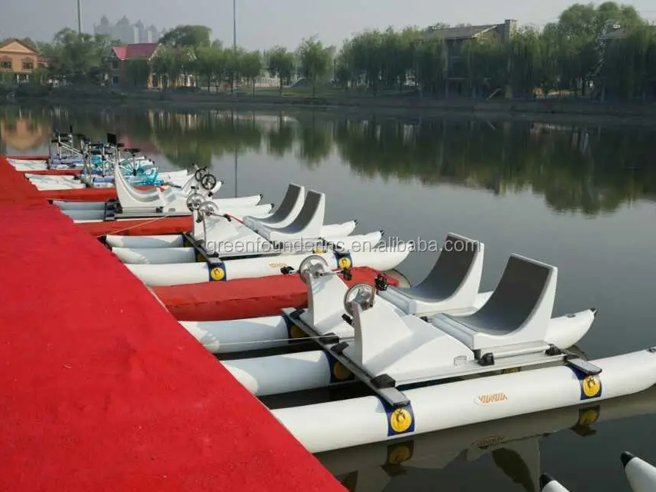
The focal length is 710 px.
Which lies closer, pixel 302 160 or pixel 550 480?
pixel 550 480

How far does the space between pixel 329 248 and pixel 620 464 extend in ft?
16.2

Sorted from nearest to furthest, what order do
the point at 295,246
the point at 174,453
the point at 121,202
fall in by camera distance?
the point at 174,453
the point at 295,246
the point at 121,202

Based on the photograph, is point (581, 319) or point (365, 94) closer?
point (581, 319)

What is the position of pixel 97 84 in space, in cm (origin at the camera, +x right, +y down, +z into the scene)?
(-2493, -1751, 7753)

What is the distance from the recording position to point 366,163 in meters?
24.3

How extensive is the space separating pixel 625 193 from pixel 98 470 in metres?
17.7

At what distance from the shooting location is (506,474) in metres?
5.18

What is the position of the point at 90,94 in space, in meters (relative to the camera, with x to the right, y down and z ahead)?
(-23.20, -14.84, 70.06)

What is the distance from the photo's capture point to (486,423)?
558cm

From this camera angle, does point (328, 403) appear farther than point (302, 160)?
No

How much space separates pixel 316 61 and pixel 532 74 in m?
23.1

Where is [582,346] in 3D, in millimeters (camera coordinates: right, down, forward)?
(2691, 1061, 7474)

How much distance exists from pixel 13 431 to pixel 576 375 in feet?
13.5

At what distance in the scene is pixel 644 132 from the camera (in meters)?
37.1

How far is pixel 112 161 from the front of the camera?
15828 mm

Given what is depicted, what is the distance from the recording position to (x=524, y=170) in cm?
2286

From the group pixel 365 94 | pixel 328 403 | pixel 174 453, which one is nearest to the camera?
pixel 174 453

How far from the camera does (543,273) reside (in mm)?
5944

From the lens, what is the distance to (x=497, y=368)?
5.62m

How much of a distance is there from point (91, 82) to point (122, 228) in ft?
241

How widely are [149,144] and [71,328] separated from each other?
25.7 meters

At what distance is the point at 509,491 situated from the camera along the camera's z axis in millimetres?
4983
